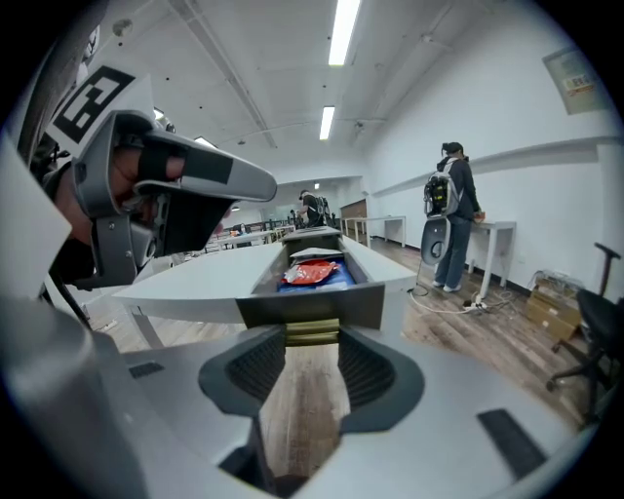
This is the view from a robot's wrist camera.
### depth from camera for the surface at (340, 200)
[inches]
243.9

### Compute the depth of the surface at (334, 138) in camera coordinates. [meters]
3.708

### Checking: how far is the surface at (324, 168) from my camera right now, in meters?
4.177

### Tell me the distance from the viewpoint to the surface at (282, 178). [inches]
167.3

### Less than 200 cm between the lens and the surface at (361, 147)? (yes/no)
no

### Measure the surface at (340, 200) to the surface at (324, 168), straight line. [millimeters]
2218

